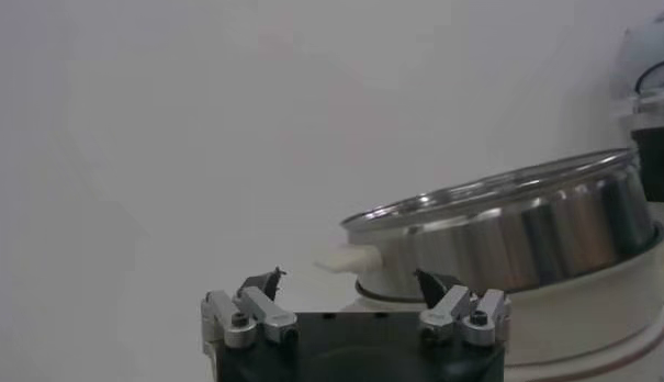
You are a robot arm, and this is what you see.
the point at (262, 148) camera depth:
630 millimetres
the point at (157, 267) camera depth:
560 millimetres
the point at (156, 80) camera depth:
580 millimetres
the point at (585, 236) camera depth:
253 millimetres
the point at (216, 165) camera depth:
600 millimetres
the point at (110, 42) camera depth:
562 millimetres
